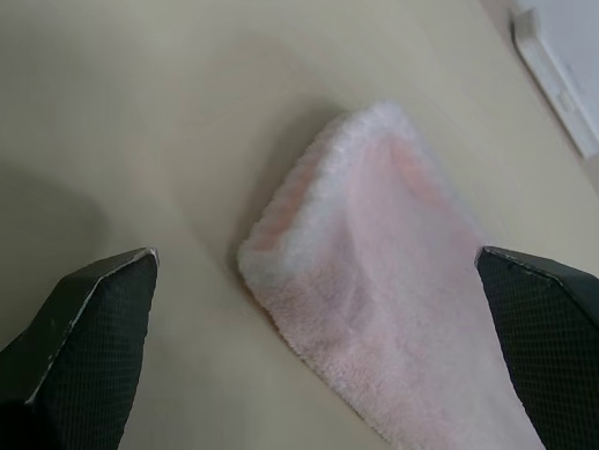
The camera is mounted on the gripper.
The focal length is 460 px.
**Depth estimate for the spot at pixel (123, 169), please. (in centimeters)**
10.7

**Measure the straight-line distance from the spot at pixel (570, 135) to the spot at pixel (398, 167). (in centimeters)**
48.0

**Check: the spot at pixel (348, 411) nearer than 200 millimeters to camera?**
Yes

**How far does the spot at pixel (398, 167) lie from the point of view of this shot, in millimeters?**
199

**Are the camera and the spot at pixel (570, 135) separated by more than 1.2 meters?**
No

